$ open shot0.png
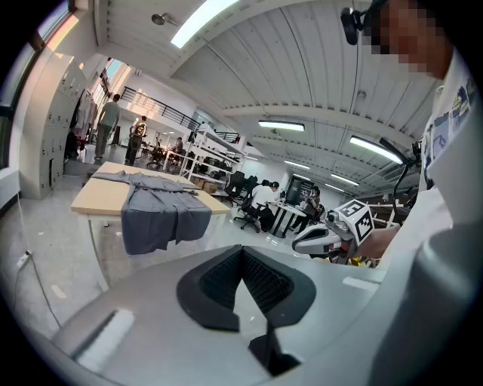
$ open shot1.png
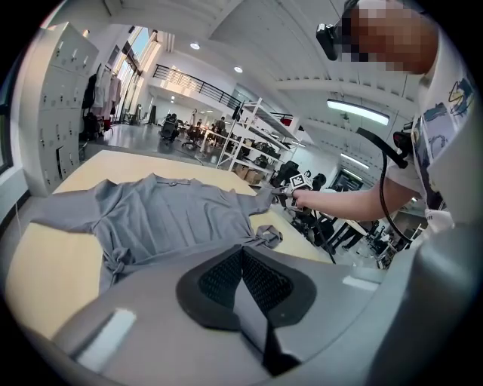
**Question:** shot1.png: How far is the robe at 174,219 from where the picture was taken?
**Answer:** 0.30 meters.

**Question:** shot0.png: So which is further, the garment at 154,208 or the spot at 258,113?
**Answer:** The spot at 258,113.

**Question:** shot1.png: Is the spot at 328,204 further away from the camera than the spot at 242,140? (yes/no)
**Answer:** No.

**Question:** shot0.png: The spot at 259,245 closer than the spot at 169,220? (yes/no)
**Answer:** No.

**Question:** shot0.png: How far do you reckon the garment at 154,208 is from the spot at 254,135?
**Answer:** 4.87 meters.

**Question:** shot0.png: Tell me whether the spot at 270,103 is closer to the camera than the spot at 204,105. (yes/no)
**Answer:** Yes.

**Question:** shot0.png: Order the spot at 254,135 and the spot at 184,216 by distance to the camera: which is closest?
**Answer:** The spot at 184,216.

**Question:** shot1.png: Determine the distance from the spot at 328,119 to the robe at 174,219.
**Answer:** 4.31 meters.

